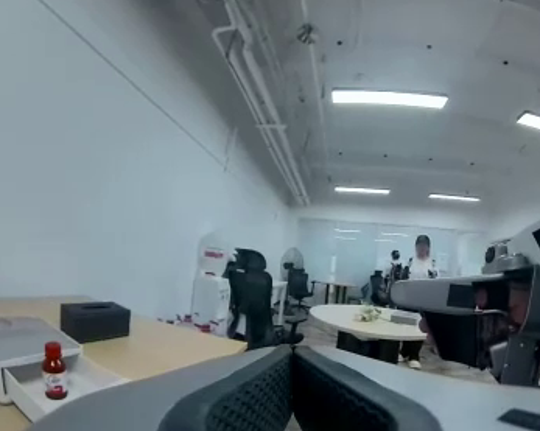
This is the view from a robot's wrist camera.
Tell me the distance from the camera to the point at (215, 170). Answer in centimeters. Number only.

259

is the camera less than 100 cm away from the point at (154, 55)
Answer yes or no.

No.

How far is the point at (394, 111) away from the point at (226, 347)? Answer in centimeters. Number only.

404

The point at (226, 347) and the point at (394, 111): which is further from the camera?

point at (394, 111)

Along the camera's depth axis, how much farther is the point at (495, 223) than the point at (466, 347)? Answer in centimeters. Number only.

412

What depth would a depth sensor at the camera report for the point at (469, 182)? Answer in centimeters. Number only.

469

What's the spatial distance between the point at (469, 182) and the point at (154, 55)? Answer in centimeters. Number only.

663

